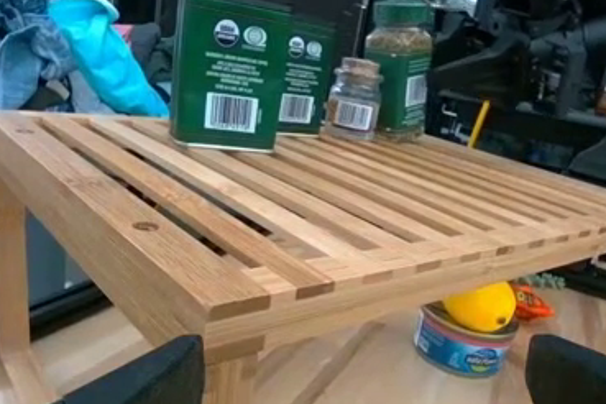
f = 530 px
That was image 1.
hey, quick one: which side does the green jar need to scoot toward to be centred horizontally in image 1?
left
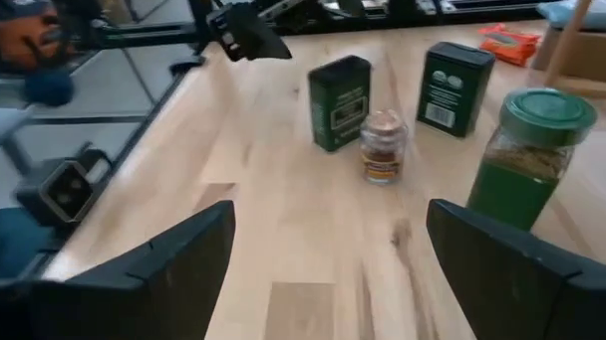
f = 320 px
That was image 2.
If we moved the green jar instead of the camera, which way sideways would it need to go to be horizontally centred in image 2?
left
